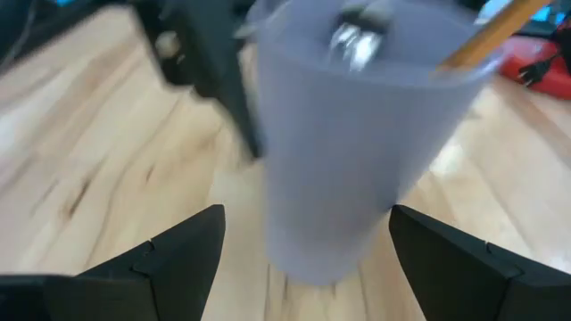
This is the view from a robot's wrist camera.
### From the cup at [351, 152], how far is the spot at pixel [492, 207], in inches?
7.7 in

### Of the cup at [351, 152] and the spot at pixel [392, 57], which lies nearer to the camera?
the cup at [351, 152]

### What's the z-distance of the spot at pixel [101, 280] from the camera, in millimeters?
43 mm

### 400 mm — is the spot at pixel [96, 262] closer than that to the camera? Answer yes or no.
yes

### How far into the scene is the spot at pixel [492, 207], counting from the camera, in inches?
8.7 in

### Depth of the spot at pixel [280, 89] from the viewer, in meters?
0.086 m

